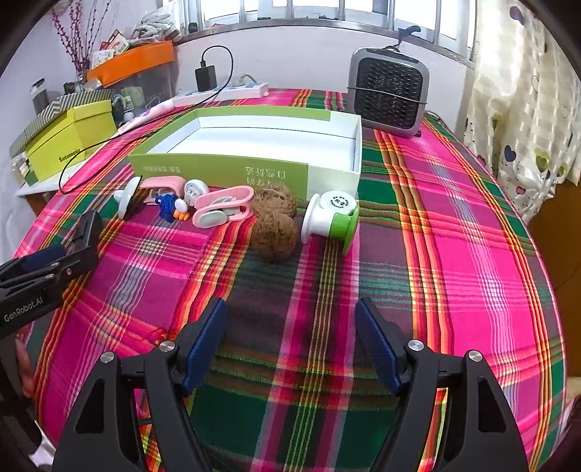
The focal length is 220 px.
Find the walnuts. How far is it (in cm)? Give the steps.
Pixel: (272, 236)
Opposite edges: (256, 221), (296, 223)
Apparent span = √((296 - 256)² + (223 - 221)²) = 40 px
Actual span ≈ 2.4 cm
Distance = focal length × actual span / apparent span = 220 × 2.4 / 40 = 13.2 cm
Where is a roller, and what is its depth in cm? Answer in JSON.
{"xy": [329, 222], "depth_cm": 13.3}
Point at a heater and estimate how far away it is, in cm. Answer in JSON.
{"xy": [389, 98], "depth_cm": 23.9}
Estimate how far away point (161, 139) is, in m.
0.227
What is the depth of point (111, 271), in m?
0.135
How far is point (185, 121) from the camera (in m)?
0.262
